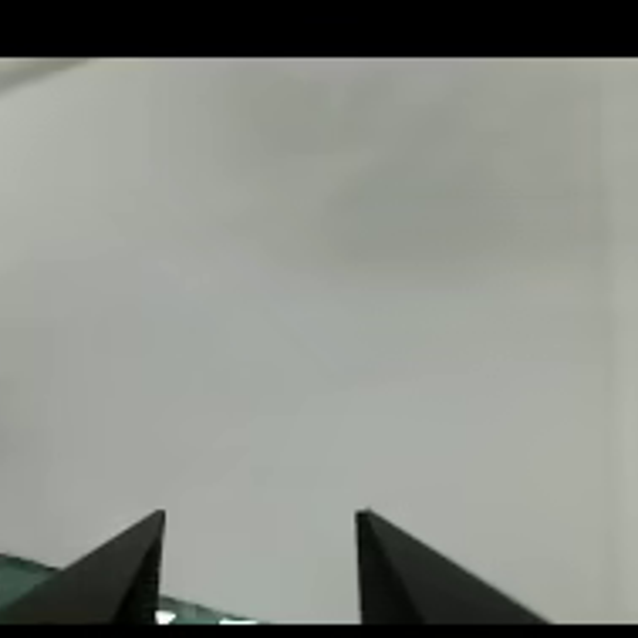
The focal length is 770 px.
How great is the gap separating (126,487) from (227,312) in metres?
0.11

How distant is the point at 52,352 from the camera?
354 millimetres

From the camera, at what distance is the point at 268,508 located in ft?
1.00

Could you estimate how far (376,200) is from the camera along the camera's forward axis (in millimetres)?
251

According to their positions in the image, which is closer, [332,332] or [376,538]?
[376,538]

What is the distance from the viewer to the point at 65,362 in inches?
13.79

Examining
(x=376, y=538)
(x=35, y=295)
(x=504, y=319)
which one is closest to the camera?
(x=376, y=538)

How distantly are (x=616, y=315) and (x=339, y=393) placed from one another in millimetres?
95

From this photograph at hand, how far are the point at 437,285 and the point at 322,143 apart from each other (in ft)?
0.19

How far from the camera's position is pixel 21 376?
0.37 metres

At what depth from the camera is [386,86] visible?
24.2 centimetres

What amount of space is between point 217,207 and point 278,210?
0.03 m

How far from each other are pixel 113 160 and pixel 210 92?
5.8 cm

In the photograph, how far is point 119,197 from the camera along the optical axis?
0.31 m

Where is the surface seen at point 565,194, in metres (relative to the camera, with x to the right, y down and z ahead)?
(0.067, -0.034, 0.221)

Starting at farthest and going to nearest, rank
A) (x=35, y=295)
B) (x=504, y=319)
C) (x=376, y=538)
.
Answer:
(x=35, y=295)
(x=504, y=319)
(x=376, y=538)

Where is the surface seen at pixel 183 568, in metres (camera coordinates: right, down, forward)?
(-0.060, 0.112, 0.337)

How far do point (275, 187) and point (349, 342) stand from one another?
0.194 feet

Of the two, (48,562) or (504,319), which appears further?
(48,562)

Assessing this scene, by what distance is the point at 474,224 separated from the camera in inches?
9.30

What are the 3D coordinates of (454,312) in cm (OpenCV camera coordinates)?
(4.2, -0.2, 24.6)

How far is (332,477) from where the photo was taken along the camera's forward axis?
28.4cm

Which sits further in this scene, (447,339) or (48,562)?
(48,562)
